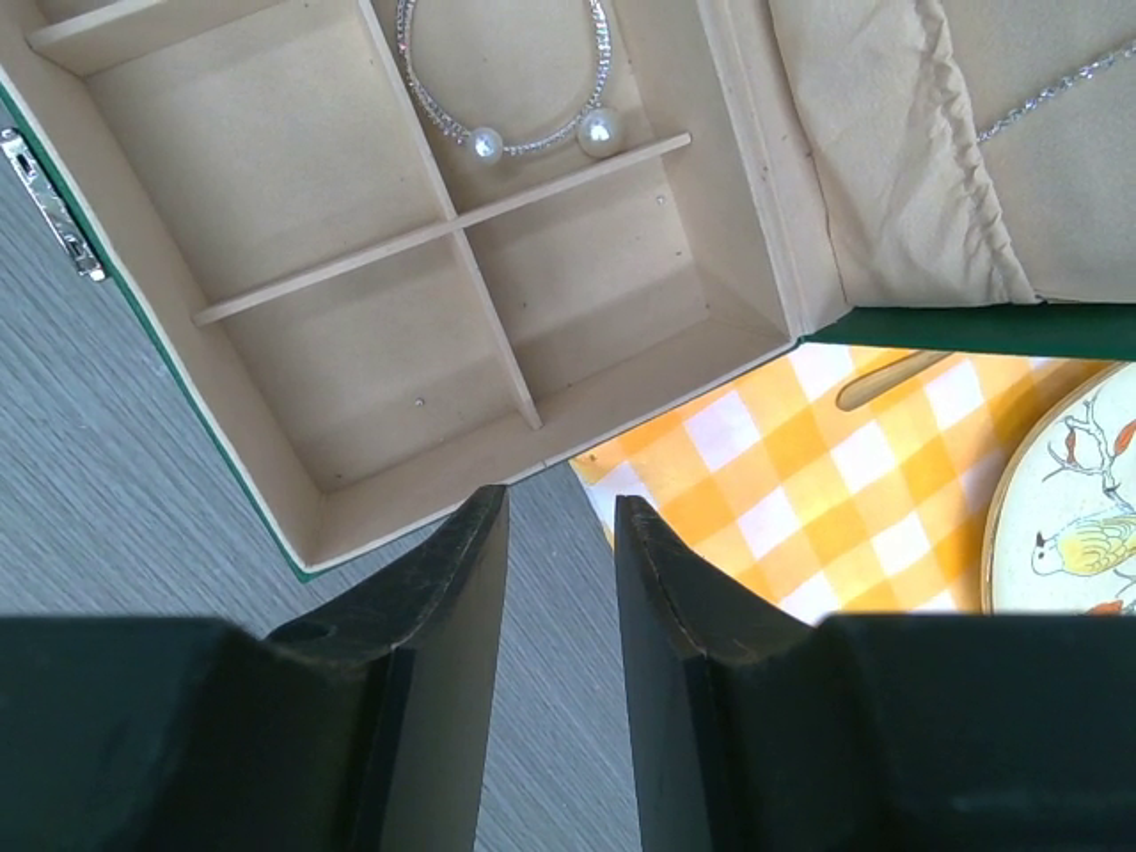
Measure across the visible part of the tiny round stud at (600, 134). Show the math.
Real size ~ 1.5 cm
Edges: (577, 134), (622, 134)
Size in pixels = 622 - 577 = 45 px
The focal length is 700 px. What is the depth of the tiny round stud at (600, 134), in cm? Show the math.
Depth = focal length * real size / size in pixels = 700 * 1.5 / 45 = 23.3 cm
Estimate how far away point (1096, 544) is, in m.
0.349
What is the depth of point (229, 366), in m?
0.210
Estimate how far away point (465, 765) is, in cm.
9.4
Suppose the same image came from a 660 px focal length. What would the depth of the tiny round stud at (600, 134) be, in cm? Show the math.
Depth = focal length * real size / size in pixels = 660 * 1.5 / 45 = 22.0 cm
